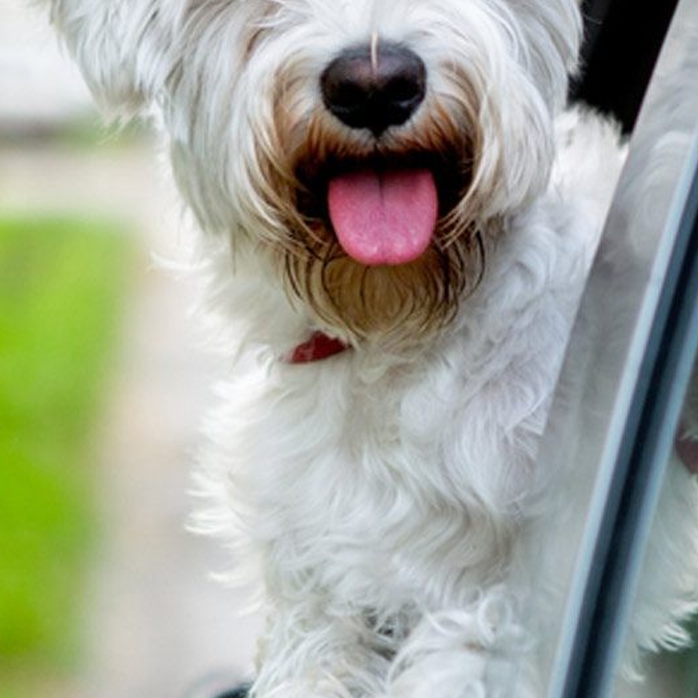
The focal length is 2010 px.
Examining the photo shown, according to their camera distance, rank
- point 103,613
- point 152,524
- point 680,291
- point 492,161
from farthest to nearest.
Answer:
point 152,524
point 103,613
point 492,161
point 680,291

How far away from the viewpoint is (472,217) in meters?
1.74

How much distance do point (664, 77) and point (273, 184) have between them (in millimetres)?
390

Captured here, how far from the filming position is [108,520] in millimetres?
8508

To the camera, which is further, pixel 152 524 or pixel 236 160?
pixel 152 524

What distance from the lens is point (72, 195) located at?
887 inches

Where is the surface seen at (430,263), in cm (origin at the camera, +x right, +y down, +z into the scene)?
(7, -7, 176)

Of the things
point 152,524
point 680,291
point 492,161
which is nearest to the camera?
point 680,291

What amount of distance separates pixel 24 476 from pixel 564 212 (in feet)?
21.6

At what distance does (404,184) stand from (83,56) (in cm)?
40

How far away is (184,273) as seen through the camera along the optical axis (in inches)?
82.0

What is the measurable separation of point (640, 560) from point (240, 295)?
0.62m

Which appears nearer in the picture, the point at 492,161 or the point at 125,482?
the point at 492,161

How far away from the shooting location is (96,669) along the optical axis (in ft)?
21.4

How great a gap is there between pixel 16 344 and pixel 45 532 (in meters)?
3.75

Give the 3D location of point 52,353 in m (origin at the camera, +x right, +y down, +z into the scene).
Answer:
(-1.64, 0.03, 11.04)

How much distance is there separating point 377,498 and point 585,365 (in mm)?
245

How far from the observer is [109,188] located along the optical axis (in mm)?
23371

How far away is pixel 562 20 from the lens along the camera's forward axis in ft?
5.96

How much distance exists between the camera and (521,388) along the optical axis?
5.75 feet

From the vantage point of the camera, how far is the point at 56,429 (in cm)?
947

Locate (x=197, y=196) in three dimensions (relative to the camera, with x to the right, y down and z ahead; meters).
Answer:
(-0.14, -0.15, 1.92)
